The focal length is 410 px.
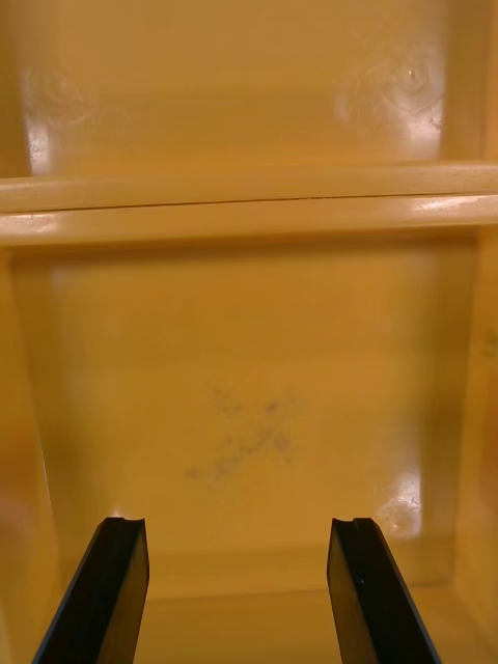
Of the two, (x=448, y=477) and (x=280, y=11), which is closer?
(x=280, y=11)

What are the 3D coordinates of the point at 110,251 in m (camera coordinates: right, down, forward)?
(-0.082, -0.051, 0.258)

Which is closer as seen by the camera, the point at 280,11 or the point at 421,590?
the point at 280,11

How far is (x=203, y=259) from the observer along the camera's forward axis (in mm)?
262

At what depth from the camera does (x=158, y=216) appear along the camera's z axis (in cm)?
19.4

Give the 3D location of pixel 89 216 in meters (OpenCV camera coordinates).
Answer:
(-0.071, -0.054, 0.192)

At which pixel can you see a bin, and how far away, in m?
[249, 343], 0.274 m

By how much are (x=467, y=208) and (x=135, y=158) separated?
7.35 inches

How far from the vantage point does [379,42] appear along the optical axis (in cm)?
23.9

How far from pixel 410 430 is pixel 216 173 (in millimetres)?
221

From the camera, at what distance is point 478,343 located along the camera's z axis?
0.275m

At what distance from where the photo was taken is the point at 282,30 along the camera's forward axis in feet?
0.773

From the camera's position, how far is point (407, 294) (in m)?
0.272

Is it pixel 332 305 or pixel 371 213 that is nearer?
pixel 371 213

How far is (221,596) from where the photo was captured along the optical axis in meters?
0.314

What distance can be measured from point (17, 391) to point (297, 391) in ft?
0.605

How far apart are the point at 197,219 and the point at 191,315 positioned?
86 mm

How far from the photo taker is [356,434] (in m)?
0.291
